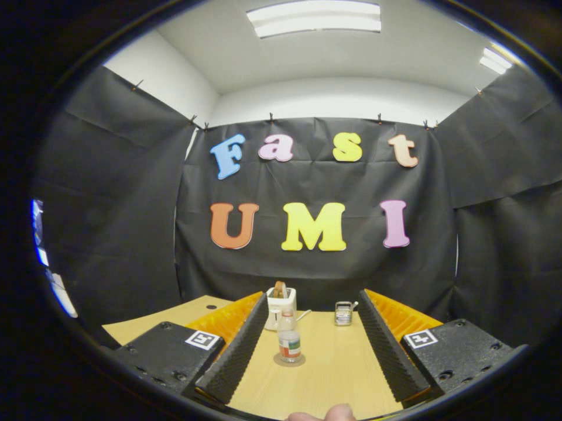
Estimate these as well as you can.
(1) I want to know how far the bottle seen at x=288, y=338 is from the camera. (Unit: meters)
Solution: 0.403
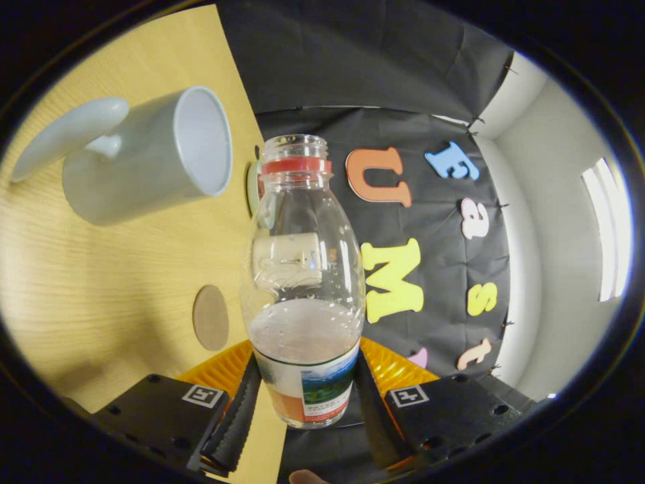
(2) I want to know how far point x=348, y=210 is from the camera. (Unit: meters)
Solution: 0.862
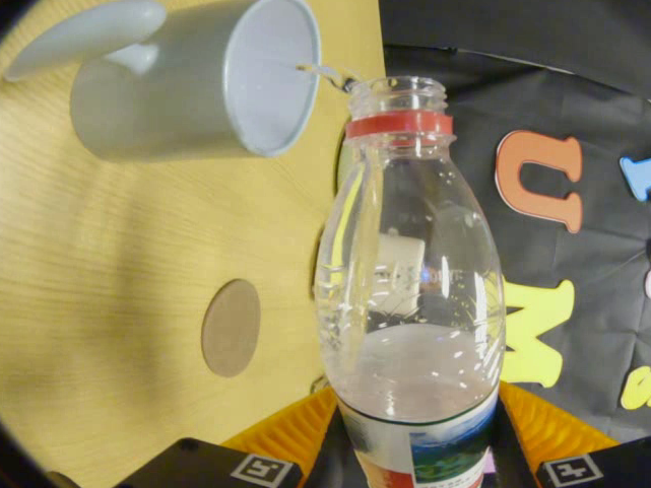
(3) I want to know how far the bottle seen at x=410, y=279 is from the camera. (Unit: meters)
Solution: 0.088
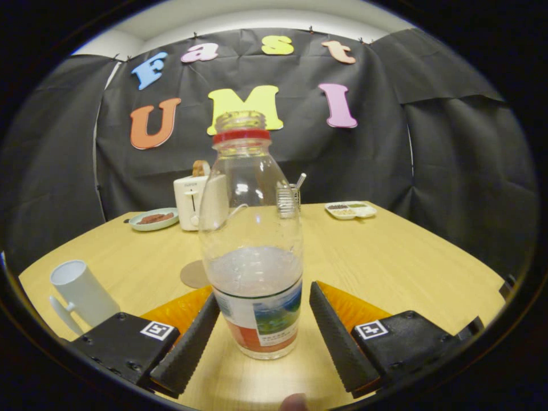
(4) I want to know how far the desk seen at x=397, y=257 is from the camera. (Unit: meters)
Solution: 0.284
